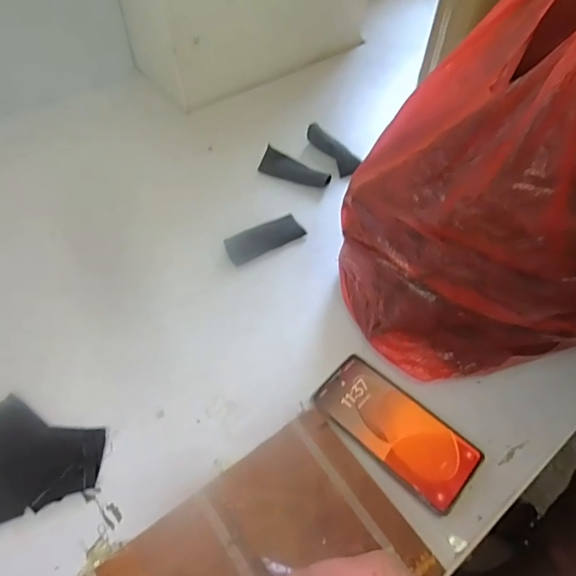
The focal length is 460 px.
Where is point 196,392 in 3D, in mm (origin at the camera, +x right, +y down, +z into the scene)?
(-97, 111, 485)

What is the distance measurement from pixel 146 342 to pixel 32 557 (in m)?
0.222

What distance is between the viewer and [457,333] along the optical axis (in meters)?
0.447

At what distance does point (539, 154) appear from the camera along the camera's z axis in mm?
294

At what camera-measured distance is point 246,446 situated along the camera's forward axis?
0.446m

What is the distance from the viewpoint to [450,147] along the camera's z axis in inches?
13.32

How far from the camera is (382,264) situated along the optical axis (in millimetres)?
451

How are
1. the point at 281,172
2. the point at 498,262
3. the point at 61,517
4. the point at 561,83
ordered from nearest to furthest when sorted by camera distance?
the point at 561,83 → the point at 498,262 → the point at 61,517 → the point at 281,172

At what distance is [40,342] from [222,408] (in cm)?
22.6

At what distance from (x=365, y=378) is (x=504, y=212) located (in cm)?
23.0

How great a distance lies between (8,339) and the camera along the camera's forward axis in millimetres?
518

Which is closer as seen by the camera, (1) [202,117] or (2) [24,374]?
(2) [24,374]

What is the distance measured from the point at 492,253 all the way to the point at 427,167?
0.084 meters

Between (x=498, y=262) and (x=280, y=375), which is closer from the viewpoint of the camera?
(x=498, y=262)

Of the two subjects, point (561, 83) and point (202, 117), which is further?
point (202, 117)

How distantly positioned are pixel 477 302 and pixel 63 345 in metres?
0.439

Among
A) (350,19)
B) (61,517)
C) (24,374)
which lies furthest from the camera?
(350,19)

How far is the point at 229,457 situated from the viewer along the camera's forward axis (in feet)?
1.445

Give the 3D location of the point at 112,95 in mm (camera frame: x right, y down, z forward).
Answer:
(-324, -355, 848)

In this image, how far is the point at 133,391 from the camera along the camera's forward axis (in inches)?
19.07

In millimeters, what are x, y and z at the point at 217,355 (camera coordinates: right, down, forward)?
(-78, 75, 512)

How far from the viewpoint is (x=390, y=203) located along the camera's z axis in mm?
401

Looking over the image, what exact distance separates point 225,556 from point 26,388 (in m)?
0.265
